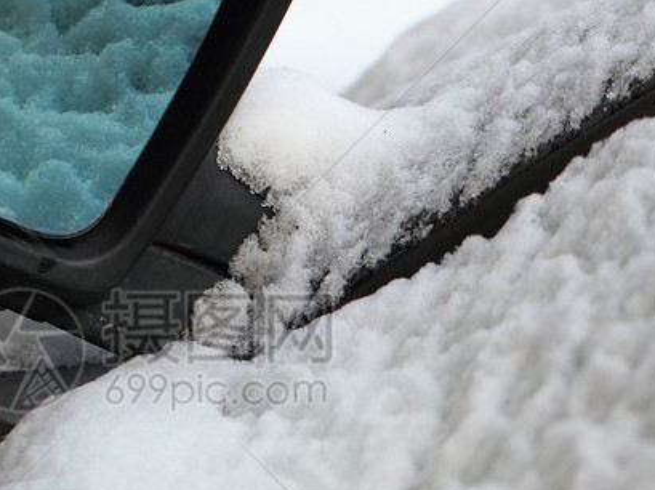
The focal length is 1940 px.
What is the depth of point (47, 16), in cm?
59.4
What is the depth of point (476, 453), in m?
0.49
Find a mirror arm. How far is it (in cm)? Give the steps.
Position in the image: (175, 266)
Endpoints: (108, 349), (242, 183)
Span in the image = sqrt((242 - 108)^2 + (349 - 183)^2) = 213 px
Physical span: about 6.7 cm
Depth = focal length * physical span / span in the image = 1940 * 6.7 / 213 = 61.0 cm
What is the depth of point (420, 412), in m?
0.52
